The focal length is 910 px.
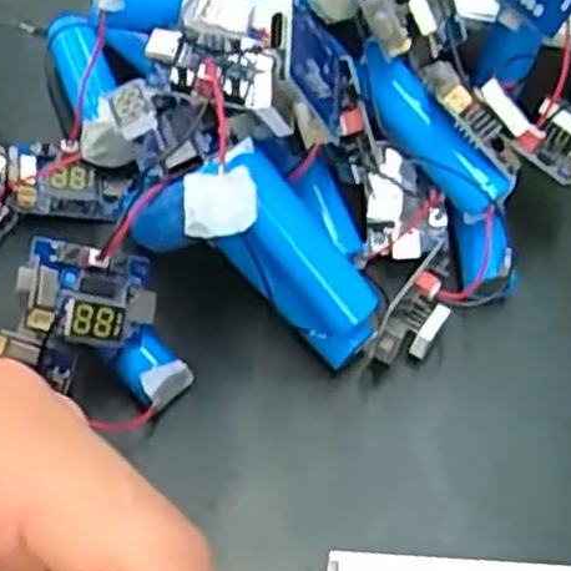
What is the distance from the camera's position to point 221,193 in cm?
18.5

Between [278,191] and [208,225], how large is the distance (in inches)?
1.39

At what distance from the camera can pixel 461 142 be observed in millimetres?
229

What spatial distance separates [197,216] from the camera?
0.183 m

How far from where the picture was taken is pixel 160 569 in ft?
0.442

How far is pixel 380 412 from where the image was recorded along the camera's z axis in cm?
23.4

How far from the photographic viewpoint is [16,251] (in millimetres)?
252

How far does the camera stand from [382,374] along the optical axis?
0.236 meters

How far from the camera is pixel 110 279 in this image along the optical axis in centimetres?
22.1

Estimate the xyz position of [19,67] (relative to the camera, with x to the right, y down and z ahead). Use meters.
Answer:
(-0.076, -0.061, 0.270)

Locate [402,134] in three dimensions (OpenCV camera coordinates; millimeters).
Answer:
(29, -38, 235)

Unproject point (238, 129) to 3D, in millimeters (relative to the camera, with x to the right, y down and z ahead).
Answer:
(-11, -35, 213)

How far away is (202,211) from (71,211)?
8.7cm

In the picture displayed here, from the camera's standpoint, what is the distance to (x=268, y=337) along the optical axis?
0.770 feet

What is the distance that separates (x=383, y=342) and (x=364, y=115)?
0.054 meters

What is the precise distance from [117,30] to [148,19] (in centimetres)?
2.1

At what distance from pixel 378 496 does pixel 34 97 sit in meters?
0.147
